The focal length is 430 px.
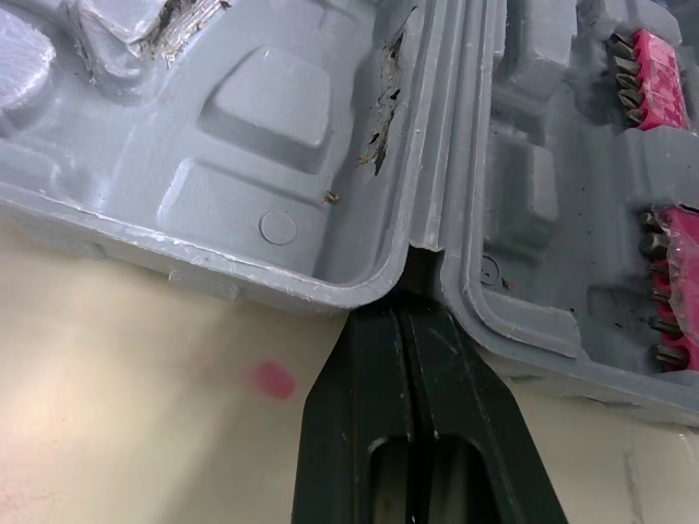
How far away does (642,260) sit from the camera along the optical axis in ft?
0.39

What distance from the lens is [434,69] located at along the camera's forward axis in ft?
0.34

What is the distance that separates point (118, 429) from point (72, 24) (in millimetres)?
79

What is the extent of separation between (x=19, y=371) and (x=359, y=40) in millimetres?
112

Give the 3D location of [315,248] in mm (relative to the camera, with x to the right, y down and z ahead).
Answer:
(-9, -3, 96)

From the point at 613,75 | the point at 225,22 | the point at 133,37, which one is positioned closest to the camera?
the point at 133,37

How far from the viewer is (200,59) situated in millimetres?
103

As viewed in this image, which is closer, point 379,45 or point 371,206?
point 371,206

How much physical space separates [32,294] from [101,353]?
0.052 feet

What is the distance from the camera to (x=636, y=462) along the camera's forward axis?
103 mm

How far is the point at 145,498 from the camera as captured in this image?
70mm

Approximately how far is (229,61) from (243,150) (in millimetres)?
25

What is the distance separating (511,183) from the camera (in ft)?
0.37

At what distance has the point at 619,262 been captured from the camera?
11.6cm

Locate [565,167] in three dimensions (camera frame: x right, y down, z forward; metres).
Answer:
(0.063, -0.028, 0.129)

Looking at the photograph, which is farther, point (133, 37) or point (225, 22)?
point (225, 22)

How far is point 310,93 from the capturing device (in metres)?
0.10

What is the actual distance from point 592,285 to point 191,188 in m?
0.10

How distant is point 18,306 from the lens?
0.240 feet

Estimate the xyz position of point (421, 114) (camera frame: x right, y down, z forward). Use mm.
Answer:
(15, -34, 98)

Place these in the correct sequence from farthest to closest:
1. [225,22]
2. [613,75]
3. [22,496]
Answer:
[613,75] > [225,22] > [22,496]

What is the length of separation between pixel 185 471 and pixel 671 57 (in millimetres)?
193

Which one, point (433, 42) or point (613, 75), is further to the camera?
point (613, 75)
